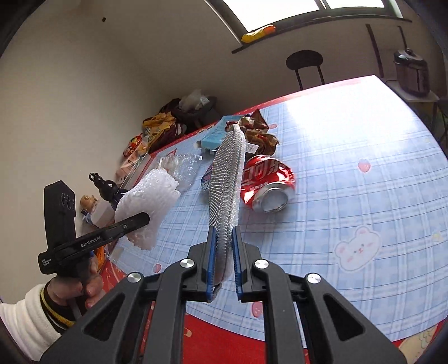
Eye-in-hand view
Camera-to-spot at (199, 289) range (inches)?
2.5 inches
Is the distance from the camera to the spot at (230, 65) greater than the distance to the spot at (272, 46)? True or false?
True
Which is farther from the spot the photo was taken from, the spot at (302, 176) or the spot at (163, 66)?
The spot at (163, 66)
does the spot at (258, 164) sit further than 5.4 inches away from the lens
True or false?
True
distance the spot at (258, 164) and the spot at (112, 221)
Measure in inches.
28.4 inches
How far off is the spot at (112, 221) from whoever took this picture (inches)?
26.5 inches
